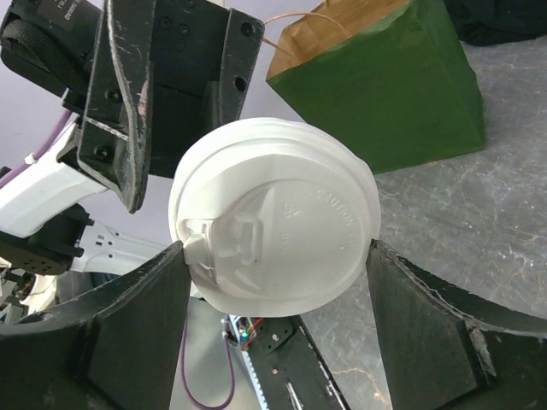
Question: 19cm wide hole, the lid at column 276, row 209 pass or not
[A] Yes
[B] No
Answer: A

